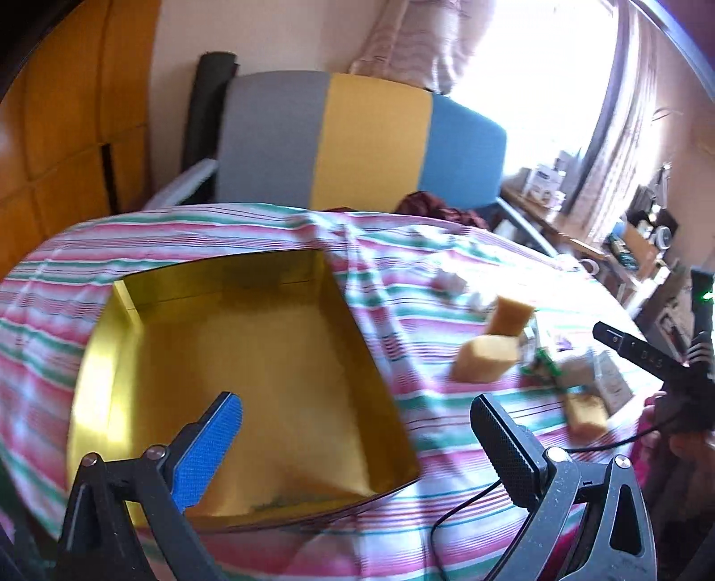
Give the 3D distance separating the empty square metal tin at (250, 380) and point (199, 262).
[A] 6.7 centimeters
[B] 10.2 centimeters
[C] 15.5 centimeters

[C] 15.5 centimeters

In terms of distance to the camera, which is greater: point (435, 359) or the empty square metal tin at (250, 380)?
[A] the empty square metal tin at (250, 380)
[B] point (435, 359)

[B] point (435, 359)

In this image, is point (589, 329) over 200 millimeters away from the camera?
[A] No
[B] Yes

[B] Yes

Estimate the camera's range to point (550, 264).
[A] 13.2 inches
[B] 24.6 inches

[B] 24.6 inches

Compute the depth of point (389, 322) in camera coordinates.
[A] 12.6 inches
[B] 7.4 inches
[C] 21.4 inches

[A] 12.6 inches

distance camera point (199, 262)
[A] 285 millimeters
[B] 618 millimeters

[A] 285 millimeters

